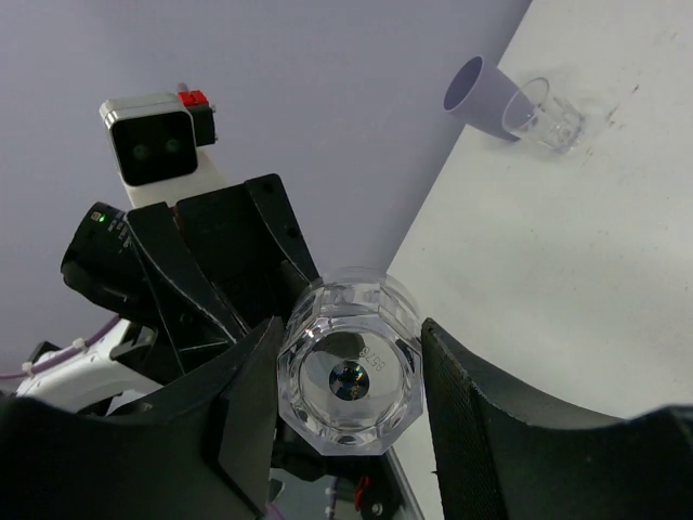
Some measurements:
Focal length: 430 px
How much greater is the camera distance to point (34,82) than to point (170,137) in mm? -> 360mm.
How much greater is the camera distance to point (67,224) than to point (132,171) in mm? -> 434mm.
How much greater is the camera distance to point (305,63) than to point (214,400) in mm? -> 590mm.
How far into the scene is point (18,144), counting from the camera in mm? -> 608mm.
